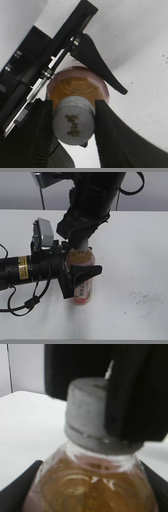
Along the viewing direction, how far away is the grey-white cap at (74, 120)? 10.5 centimeters
